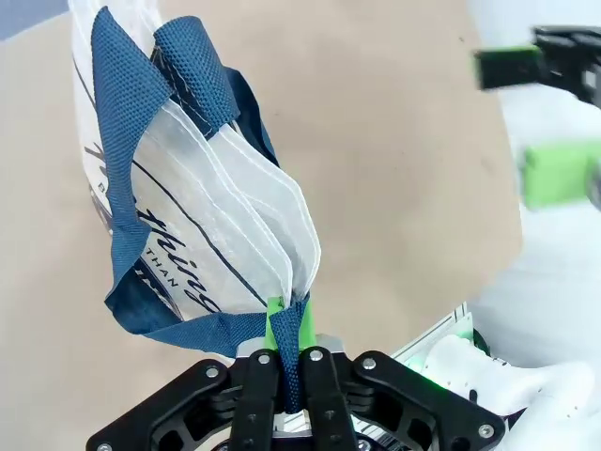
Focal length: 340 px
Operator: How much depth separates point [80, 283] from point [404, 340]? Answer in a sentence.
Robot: The depth offset of point [404, 340] relative to point [80, 283] is 19 cm.
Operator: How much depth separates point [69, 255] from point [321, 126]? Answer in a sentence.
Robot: The depth offset of point [321, 126] relative to point [69, 255] is 10 cm.
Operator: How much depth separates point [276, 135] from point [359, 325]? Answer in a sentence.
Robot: The depth offset of point [359, 325] relative to point [276, 135] is 8 cm.
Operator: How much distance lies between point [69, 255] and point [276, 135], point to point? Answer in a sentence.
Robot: The real-world distance between point [69, 255] and point [276, 135] is approximately 27 cm.
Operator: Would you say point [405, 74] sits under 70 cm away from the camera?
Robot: yes
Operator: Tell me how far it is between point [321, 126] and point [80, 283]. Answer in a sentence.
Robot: Point [321, 126] and point [80, 283] sit about 34 cm from each other.
